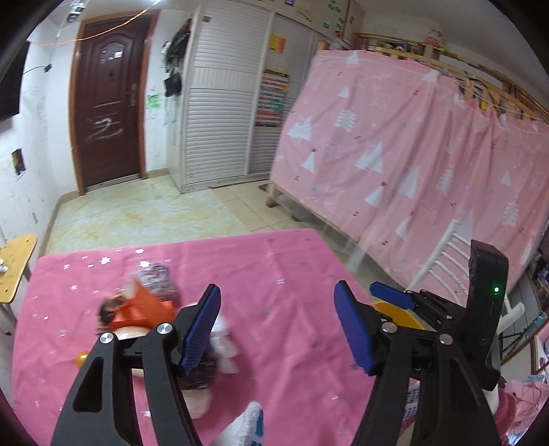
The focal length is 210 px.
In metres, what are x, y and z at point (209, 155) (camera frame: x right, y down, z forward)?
(-0.648, -0.762, 1.890)

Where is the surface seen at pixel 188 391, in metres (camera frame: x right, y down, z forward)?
(-0.078, 0.140, 0.137)

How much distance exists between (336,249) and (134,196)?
6.448 feet

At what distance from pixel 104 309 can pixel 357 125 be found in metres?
1.525

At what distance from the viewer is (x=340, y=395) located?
177mm

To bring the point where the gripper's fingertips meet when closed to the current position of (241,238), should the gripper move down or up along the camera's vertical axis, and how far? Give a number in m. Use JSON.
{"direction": "up", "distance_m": 0.027}

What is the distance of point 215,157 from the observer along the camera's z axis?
194.4cm

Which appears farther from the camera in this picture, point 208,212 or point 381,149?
point 208,212

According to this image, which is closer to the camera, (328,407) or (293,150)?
(328,407)

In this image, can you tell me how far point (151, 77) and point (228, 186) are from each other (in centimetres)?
155.5

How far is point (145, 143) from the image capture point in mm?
1875

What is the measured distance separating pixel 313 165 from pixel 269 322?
141.0 cm

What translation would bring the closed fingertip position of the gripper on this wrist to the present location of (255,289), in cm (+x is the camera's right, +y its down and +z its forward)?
(-2.9, 4.3, 15.9)

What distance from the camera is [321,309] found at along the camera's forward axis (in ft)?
0.914

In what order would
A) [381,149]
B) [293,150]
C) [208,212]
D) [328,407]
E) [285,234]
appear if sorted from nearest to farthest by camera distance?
[328,407]
[285,234]
[381,149]
[293,150]
[208,212]

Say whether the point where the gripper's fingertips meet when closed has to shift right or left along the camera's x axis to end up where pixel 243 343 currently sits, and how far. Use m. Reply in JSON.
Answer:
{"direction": "left", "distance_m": 0.037}

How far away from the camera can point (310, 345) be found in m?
0.229

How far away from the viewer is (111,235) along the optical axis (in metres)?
1.287

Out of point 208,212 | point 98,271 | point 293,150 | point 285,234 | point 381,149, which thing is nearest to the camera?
point 98,271

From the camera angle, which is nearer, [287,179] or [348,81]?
[348,81]

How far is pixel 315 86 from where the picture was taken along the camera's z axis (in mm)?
1345

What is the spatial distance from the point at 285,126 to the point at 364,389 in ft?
5.821

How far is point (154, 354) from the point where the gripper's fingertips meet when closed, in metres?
0.086

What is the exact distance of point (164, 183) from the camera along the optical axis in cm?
205.0

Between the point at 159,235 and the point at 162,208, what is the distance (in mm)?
383

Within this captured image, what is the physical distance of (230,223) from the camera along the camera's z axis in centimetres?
167.6

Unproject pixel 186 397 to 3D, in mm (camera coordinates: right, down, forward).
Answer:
(-78, 144, 132)
